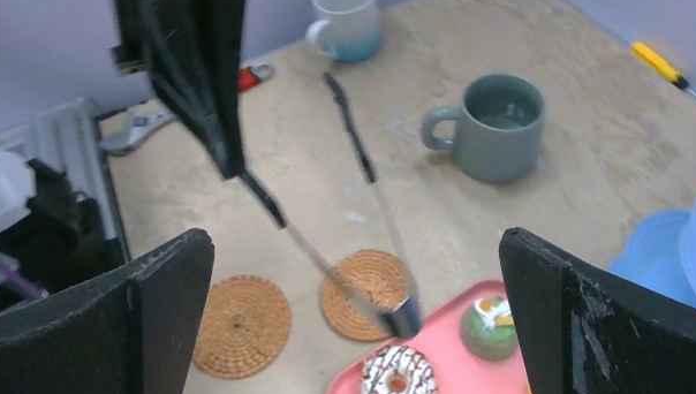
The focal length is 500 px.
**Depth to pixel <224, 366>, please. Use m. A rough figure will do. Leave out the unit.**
0.49

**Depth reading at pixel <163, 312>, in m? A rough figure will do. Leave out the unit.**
0.11

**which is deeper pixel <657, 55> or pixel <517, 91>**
pixel <657, 55>

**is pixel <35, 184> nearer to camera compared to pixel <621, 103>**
Yes

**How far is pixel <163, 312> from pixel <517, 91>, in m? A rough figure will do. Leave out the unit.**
0.53

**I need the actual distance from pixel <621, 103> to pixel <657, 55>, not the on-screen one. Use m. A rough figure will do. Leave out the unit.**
0.11

